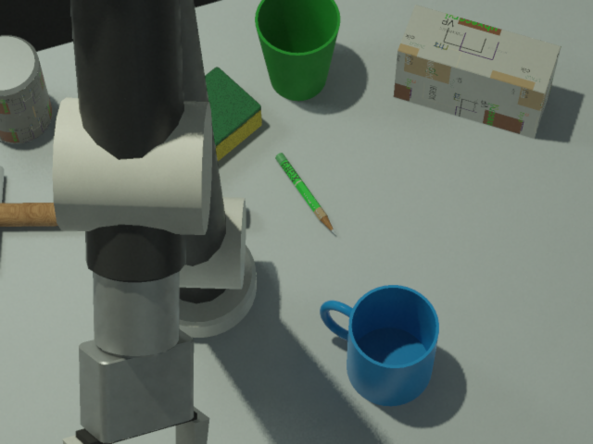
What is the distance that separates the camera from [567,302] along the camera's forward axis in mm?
1735

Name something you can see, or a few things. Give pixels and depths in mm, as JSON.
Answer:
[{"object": "cup", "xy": [297, 36], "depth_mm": 1846}, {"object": "box", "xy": [474, 70], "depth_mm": 1751}]

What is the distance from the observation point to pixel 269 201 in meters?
1.791

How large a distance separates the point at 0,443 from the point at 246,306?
0.927ft

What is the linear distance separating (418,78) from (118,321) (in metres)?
0.735

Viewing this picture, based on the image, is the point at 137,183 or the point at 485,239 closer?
the point at 137,183

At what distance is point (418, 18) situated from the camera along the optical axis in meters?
1.781

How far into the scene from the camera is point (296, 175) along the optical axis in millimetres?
1793

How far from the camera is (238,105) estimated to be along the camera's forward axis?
1797 mm

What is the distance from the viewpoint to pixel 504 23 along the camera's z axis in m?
1.891

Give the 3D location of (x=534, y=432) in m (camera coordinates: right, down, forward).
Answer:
(0.237, 0.211, 1.671)

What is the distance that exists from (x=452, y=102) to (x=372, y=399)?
35.0 cm

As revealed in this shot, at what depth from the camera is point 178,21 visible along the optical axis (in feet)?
3.485

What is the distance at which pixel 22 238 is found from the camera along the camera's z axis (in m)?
1.772

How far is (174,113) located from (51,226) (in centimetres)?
71.9

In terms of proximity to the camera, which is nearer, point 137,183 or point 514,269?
point 137,183

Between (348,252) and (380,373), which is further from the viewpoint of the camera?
(348,252)

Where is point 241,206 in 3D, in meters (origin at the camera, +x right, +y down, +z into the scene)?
(-0.054, -0.015, 1.623)
